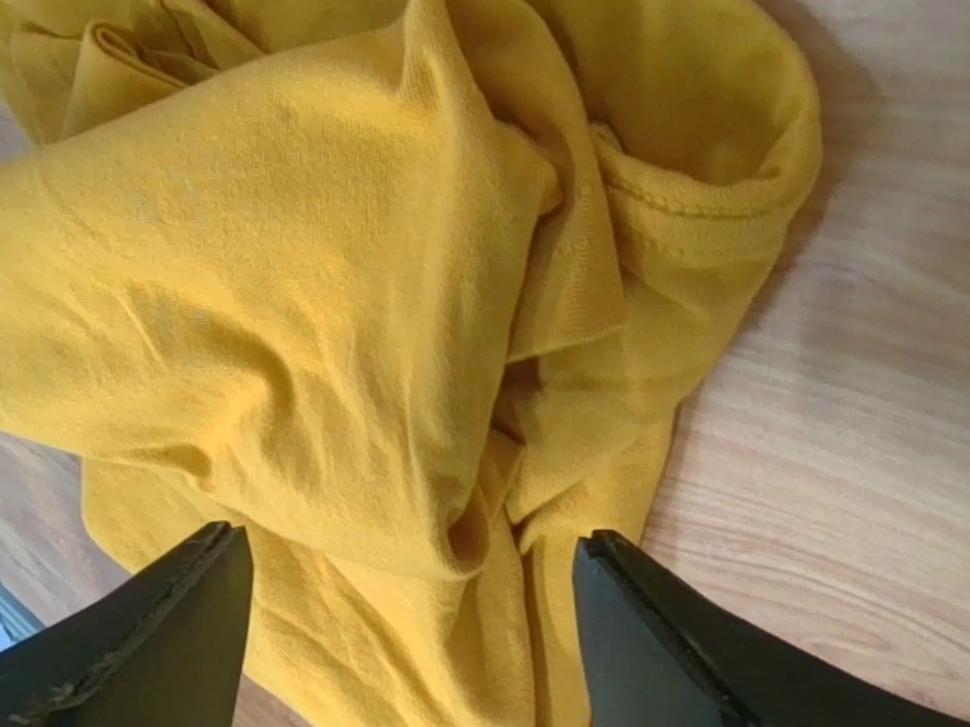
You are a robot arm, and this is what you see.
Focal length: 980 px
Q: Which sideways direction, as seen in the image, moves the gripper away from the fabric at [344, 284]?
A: right
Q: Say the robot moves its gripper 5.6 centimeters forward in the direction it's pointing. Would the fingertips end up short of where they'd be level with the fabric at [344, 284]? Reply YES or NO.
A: NO
